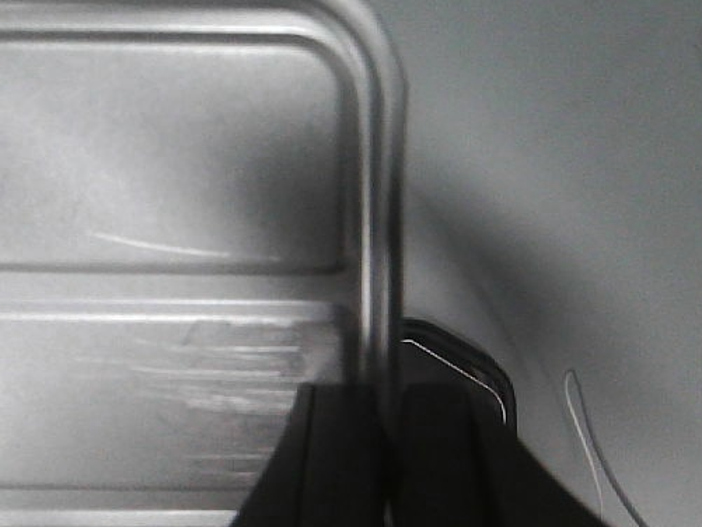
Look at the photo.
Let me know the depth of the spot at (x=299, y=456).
approximately 3.5 in
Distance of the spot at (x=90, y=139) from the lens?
approximately 4.8 in
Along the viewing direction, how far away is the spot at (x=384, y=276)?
approximately 4.9 in
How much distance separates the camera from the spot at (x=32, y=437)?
approximately 5.6 in
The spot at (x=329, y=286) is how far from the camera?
approximately 5.1 in
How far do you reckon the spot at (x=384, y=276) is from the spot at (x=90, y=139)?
approximately 2.2 in
